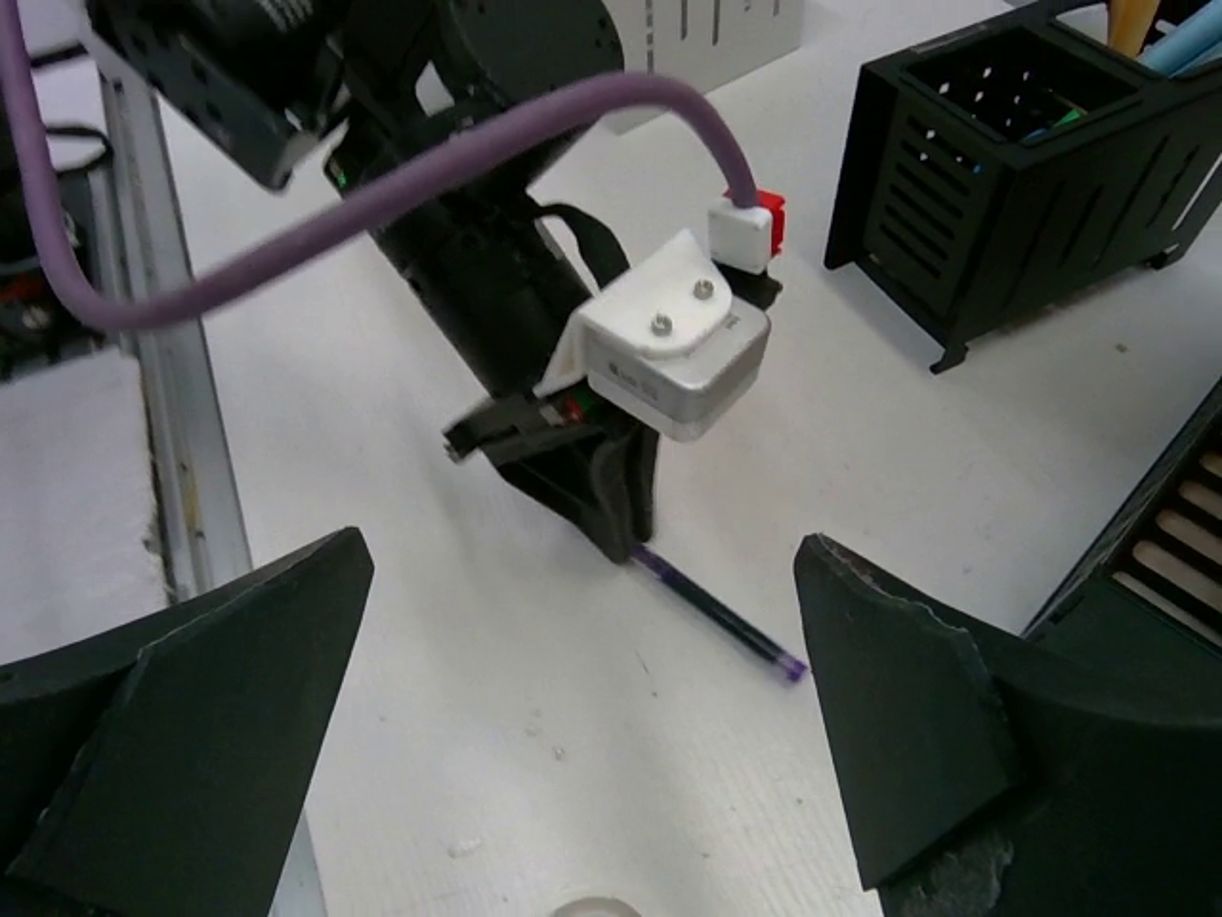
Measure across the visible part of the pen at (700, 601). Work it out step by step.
Physical size ≈ 9.5 cm
Edges: (634, 553), (802, 675)
Size in pixels = √((802 − 634)² + (675 − 553)²) = 208 px
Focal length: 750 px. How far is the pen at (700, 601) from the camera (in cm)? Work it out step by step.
Distance from the camera = focal length × physical size ÷ size in pixels = 750 × 9.5 ÷ 208 = 34.3 cm
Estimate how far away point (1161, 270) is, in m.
0.449
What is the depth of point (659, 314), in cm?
20.7
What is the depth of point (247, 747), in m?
0.103
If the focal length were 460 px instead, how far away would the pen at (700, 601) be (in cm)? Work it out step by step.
Distance from the camera = focal length × physical size ÷ size in pixels = 460 × 9.5 ÷ 208 = 21.0 cm
